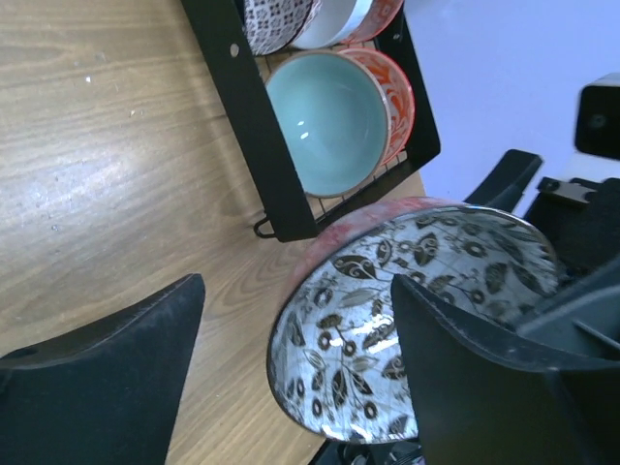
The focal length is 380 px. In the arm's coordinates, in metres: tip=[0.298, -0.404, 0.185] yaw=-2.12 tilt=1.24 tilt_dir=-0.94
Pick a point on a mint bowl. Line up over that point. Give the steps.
Mint bowl: pixel (329, 121)
Spot straight below the gripper: (126, 295)
Offset right in the image ≈ 0.132 m
Offset up in the image ≈ 0.151 m
Image right, in the arm's axes = (cos(yaw), sin(yaw)) = (cos(-2.12), sin(-2.12)) = (-0.522, -0.853)
Image up, in the arm's axes = (-sin(yaw), cos(yaw)) = (0.853, -0.522)
Move = offset right × image right + offset up × image up = 0.132 × (-0.522, -0.853) + 0.151 × (0.853, -0.522) = (0.060, -0.191) m
Target = tip + move = (0.298, -0.404) + (0.060, -0.191) = (0.358, -0.595) m
Distance to move = √(0.060² + (-0.191)²) = 0.200 m
Lined up before moving (within 0.02 m)? 0.200 ≥ 0.02, so no
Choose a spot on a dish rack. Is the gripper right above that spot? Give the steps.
Dish rack: pixel (247, 116)
Spot straight below the gripper: (126, 295)
Offset right in the image ≈ 0.060 m
Offset up in the image ≈ 0.136 m
Image right, in the arm's axes = (cos(yaw), sin(yaw)) = (cos(-2.12), sin(-2.12)) = (-0.522, -0.853)
Image up, in the arm's axes = (-sin(yaw), cos(yaw)) = (0.853, -0.522)
Move = offset right × image right + offset up × image up = 0.060 × (-0.522, -0.853) + 0.136 × (0.853, -0.522) = (0.085, -0.122) m
Target = tip + move = (0.298, -0.404) + (0.085, -0.122) = (0.383, -0.526) m
Distance to move = √(0.085² + (-0.122)²) = 0.149 m
Lined up (within 0.02 m)? 0.149 ≥ 0.02, so no
